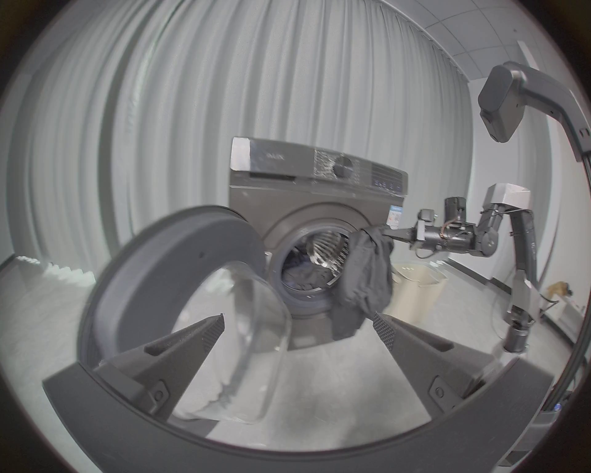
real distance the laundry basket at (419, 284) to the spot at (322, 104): 122.7 centimetres
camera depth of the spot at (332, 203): 45.8 centimetres
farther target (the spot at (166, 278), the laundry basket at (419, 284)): the laundry basket at (419, 284)
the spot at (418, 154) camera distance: 110.1 centimetres
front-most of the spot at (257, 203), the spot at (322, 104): the spot at (257, 203)
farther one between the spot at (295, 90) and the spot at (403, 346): the spot at (295, 90)
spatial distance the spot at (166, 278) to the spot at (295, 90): 114.8 centimetres
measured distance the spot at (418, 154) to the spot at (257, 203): 152.8 centimetres
